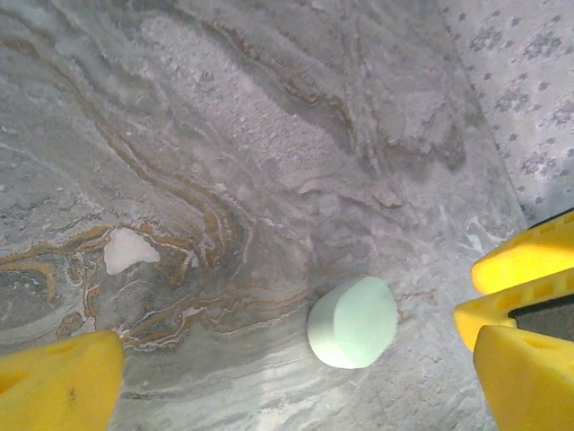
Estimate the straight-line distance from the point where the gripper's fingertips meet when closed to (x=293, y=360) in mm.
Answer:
97

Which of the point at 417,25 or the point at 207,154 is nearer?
the point at 207,154

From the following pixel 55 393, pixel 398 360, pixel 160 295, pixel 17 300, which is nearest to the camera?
pixel 55 393

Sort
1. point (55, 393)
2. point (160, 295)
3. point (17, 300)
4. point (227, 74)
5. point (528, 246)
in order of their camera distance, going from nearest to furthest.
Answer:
point (55, 393)
point (17, 300)
point (160, 295)
point (528, 246)
point (227, 74)

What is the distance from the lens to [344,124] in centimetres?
27.9

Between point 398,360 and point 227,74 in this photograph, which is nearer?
point 227,74

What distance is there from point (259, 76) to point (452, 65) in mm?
421

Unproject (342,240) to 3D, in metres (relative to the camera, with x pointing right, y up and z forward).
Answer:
(0.034, -0.016, 0.236)

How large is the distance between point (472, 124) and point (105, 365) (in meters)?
0.548

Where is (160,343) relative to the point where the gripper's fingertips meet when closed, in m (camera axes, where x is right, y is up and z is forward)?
(-0.054, -0.016, 0.048)

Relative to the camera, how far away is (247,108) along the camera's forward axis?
0.696 ft

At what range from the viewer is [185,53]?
19.3cm

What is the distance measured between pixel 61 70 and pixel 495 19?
2.238 ft

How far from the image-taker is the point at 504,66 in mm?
594

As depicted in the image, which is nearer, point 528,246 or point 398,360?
point 528,246

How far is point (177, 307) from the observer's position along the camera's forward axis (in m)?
0.150

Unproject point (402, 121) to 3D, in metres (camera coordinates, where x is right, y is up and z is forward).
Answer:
(0.111, 0.094, 0.351)

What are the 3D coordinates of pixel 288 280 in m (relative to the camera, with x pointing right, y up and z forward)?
(-0.002, -0.036, 0.195)

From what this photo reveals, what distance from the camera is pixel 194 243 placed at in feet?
0.536

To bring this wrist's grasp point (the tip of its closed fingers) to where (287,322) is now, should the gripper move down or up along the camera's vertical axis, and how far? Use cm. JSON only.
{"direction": "down", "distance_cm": 2.1}

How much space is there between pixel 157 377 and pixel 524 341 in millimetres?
125

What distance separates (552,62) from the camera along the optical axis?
1.802 ft

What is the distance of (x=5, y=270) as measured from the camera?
0.116m

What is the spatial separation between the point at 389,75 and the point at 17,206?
34.3cm

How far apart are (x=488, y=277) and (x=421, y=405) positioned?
0.115 metres

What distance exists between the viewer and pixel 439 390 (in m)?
0.260

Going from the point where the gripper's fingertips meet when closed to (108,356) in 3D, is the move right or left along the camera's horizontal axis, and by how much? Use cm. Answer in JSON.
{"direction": "left", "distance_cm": 4.7}
